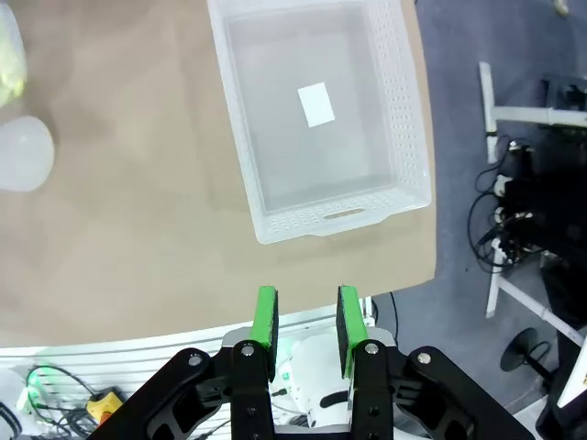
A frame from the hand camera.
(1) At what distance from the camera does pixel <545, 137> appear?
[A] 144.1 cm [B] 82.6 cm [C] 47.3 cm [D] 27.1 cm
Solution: A
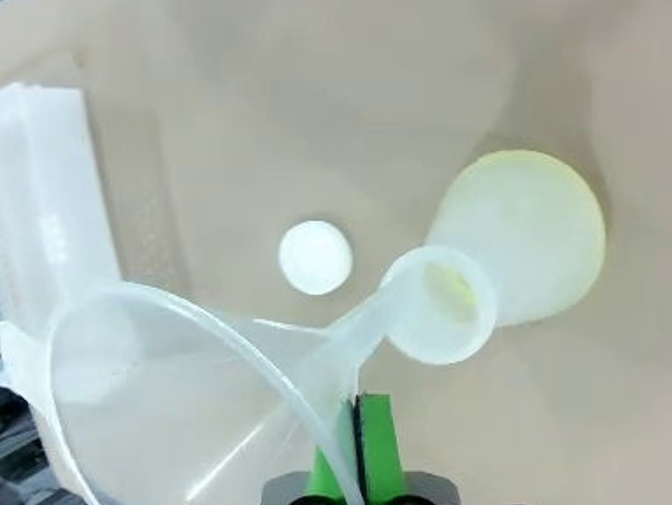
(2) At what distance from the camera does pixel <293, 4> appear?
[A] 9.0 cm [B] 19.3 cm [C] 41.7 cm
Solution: C
